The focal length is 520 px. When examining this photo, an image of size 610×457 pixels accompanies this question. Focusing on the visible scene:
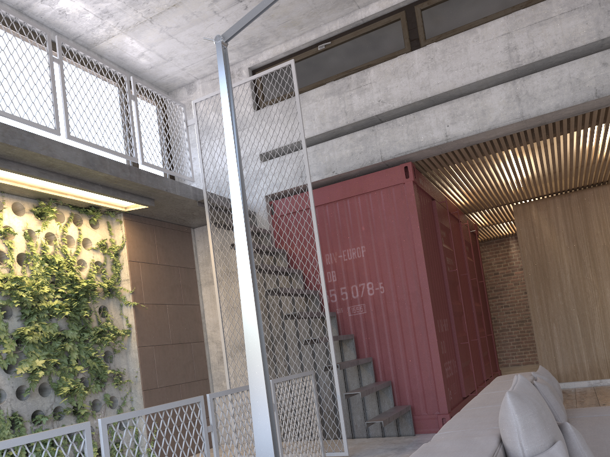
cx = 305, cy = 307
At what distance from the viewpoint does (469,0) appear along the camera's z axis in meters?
5.71

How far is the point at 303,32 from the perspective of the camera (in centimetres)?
650

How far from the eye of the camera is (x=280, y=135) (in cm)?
666

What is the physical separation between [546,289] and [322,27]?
552cm

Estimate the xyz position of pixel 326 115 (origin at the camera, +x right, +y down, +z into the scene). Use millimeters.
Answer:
(265, -2336, 6369)

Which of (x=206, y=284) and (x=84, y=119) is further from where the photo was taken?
(x=206, y=284)

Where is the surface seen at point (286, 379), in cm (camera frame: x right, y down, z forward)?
(-17, 66, 478)

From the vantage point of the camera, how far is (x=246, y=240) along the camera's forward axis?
2.33 metres

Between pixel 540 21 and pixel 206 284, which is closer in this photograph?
pixel 540 21

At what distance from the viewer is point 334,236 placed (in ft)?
21.1

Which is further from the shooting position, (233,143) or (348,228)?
(348,228)

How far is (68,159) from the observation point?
4.49 meters

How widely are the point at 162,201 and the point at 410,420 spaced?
12.2 ft

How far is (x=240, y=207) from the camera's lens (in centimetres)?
235

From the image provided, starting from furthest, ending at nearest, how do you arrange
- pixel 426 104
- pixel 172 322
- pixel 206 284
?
pixel 206 284, pixel 172 322, pixel 426 104

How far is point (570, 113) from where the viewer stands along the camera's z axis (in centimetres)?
536

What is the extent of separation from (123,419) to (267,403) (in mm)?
1175

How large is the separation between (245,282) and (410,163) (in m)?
4.24

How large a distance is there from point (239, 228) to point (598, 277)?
26.0 ft

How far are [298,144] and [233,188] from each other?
455 centimetres

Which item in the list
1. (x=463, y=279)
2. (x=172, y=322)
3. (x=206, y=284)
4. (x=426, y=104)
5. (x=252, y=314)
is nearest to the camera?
(x=252, y=314)

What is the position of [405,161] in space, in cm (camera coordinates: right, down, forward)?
(119, -172, 615)

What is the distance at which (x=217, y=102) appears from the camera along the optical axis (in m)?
7.11
